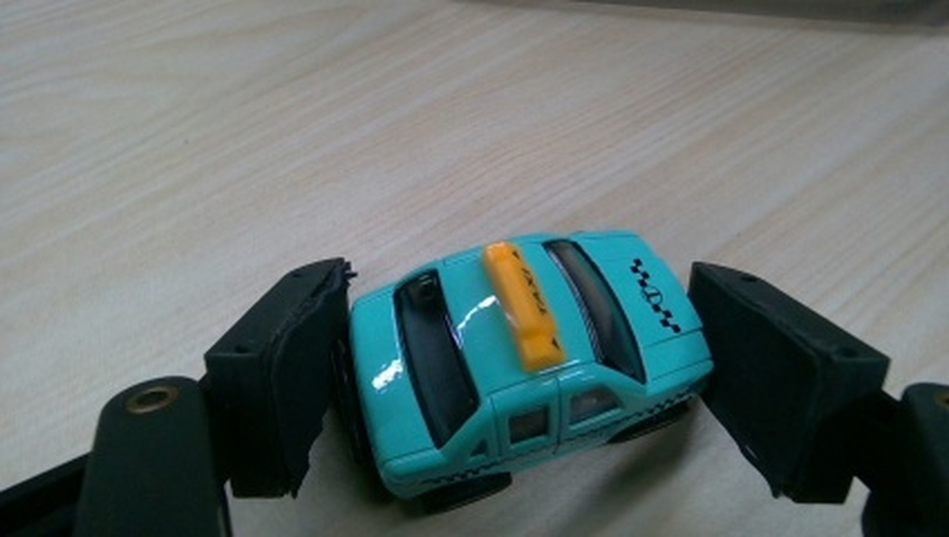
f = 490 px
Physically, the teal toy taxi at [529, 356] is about 2 inches in length.
